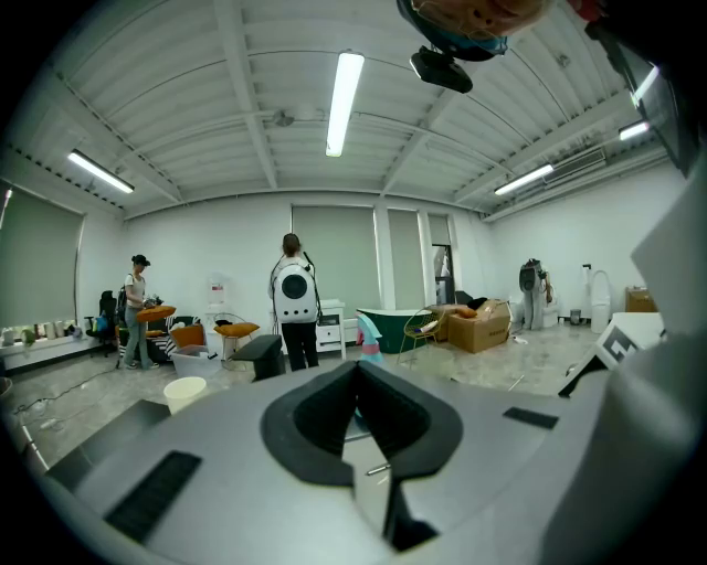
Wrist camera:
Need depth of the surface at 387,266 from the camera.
2.9 meters
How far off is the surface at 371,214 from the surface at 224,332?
3.0 meters
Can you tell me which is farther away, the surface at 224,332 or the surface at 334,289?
the surface at 334,289
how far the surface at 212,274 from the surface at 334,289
2.0 meters
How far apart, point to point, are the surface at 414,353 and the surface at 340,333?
1.1 meters
